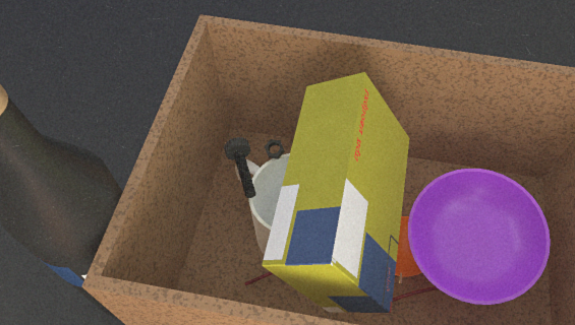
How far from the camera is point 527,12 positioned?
709 mm

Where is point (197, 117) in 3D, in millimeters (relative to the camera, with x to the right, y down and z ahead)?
(-84, -43, 496)

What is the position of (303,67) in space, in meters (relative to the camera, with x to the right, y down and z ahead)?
(0.016, -0.092, 0.499)

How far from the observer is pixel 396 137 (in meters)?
0.449

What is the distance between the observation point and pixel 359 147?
15.22 inches

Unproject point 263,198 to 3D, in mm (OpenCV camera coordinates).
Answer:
(-24, 36, 528)

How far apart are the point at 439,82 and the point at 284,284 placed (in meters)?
0.246

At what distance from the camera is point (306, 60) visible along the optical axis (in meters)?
0.489

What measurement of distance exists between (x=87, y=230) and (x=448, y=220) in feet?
1.024

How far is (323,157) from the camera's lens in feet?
1.266

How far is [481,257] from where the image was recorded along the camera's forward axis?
468 mm

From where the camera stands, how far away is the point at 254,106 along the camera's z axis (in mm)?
570

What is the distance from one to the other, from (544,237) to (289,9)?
455 mm

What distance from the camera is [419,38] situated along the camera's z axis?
2.264 ft

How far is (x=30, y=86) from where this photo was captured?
0.666 metres
